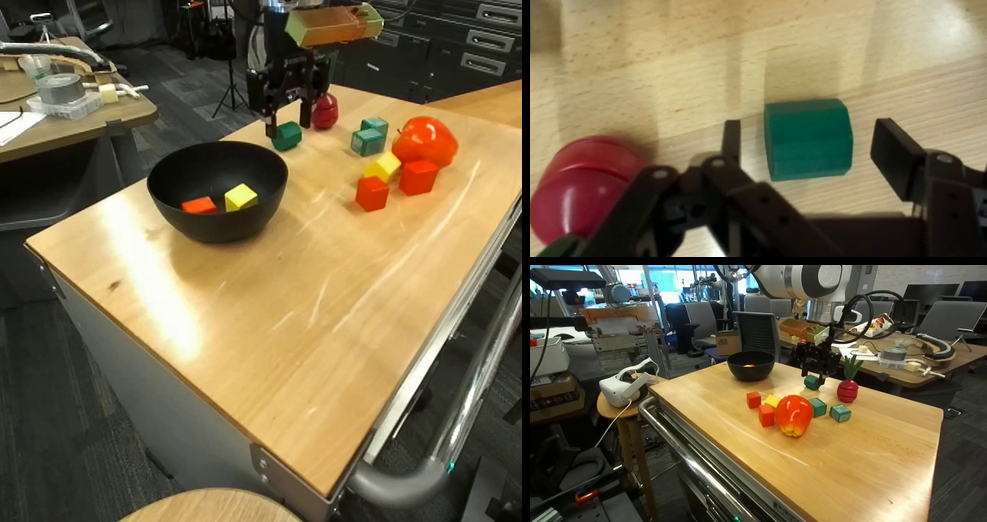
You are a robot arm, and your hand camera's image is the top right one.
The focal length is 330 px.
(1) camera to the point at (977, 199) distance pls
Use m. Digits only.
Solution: 0.115
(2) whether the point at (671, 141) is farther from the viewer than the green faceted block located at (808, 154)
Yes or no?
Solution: Yes
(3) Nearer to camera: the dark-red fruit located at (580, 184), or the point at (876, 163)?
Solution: dark-red fruit located at (580, 184)
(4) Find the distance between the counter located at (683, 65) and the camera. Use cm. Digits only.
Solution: 16.8
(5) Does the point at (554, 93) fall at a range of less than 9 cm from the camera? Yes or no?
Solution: No
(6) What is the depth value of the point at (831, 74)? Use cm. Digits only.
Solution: 17.5
